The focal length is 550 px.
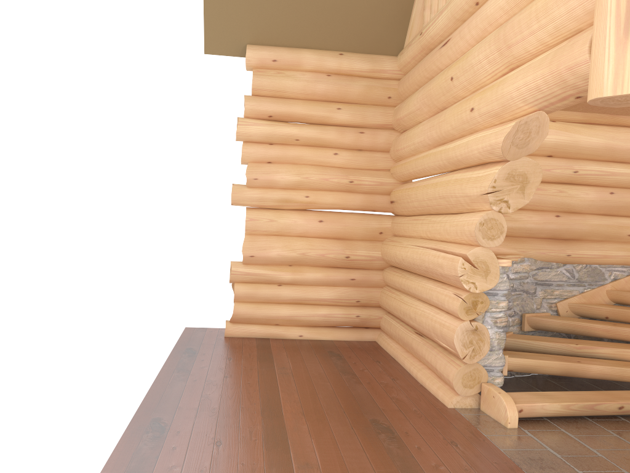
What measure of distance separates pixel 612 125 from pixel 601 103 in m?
4.18

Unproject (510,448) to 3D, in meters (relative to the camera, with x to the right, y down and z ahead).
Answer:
(1.61, 1.75, 4.51)

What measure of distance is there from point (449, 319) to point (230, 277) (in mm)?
3693

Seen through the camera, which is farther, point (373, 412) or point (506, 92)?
point (373, 412)

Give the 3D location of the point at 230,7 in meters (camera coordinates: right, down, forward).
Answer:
(-1.20, -3.26, 7.75)

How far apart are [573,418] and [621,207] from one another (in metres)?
2.96

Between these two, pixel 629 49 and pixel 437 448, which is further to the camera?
pixel 437 448

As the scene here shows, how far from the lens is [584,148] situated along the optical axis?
674cm

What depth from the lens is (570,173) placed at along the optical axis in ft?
22.2

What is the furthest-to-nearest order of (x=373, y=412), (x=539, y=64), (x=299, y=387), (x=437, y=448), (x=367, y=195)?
(x=367, y=195)
(x=299, y=387)
(x=373, y=412)
(x=437, y=448)
(x=539, y=64)

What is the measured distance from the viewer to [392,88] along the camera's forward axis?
8.29 meters

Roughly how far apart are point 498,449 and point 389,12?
6104 millimetres

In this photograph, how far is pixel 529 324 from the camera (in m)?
6.73

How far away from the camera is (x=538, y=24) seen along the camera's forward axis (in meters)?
4.17

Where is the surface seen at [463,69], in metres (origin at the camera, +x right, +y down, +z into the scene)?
(1.52, -1.70, 5.57)

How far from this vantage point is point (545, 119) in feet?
14.5

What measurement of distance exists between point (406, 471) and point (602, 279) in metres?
4.41

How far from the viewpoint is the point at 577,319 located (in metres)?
6.71

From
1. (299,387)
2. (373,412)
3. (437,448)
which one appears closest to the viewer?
(437,448)

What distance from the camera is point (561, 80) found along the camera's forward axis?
12.6 feet

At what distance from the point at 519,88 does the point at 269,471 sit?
138 inches

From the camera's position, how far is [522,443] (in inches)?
182

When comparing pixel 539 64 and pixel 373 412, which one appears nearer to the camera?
pixel 539 64
